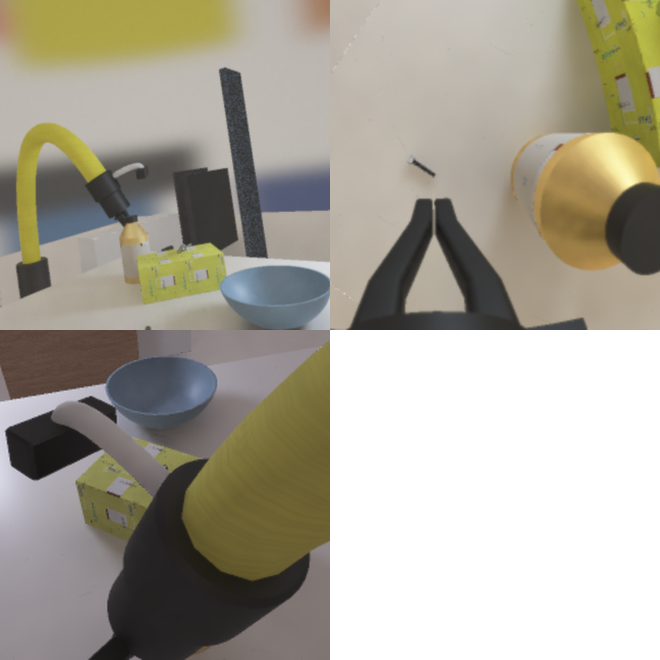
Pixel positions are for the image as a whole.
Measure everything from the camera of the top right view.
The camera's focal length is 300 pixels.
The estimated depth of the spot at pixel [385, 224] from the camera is 221 millimetres.
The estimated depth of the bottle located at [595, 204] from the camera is 108 millimetres.
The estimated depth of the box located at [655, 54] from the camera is 160 millimetres.
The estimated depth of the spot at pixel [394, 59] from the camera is 209 millimetres.
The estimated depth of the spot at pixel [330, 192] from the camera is 215 millimetres.
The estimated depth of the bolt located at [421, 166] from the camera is 215 millimetres.
